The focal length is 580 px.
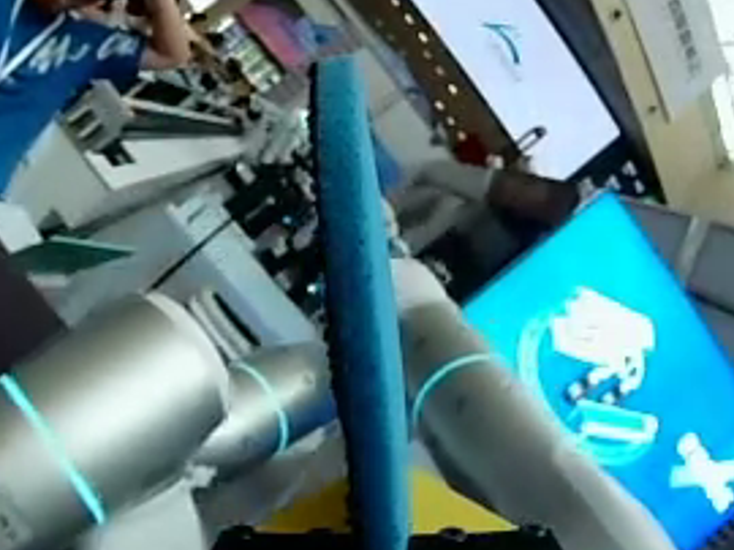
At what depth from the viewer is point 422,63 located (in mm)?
6819

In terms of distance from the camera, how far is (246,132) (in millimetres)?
5284

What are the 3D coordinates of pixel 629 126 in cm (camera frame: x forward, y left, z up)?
(652.2, -328.3, 184.6)

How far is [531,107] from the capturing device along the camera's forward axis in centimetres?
668.6

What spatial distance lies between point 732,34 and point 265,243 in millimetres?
6159

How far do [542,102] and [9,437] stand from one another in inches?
282.97

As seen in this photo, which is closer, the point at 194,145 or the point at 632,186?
the point at 194,145

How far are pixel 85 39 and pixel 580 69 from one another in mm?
6611

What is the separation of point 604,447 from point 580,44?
20.506 ft

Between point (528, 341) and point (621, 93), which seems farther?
point (621, 93)

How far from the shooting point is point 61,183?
84.63 inches

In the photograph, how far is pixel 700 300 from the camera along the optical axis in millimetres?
3053

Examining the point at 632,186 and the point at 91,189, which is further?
the point at 632,186

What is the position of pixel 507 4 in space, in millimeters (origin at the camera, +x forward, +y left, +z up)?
(6375, -1699, 3323)

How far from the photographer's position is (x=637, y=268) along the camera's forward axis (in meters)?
1.391

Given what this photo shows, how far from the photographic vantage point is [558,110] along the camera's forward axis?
6678mm

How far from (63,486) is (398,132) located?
7123 millimetres

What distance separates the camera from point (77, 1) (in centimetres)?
108.4

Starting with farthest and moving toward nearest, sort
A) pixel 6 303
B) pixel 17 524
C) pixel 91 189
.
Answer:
pixel 91 189 > pixel 6 303 > pixel 17 524

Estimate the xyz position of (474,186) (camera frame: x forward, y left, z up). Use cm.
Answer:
(679.7, -129.0, 106.2)

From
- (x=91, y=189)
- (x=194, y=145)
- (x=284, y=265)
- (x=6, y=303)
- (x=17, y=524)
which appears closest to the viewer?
(x=17, y=524)

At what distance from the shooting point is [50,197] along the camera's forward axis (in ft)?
7.020

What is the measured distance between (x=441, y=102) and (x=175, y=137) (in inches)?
153.11
